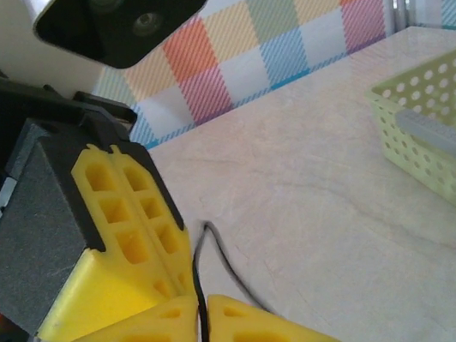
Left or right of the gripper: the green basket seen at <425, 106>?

Hmm, right.

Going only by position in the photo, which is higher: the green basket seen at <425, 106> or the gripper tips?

In the photo, the green basket seen at <425, 106> appears higher than the gripper tips.

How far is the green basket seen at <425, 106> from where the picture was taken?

About 348mm from the camera.

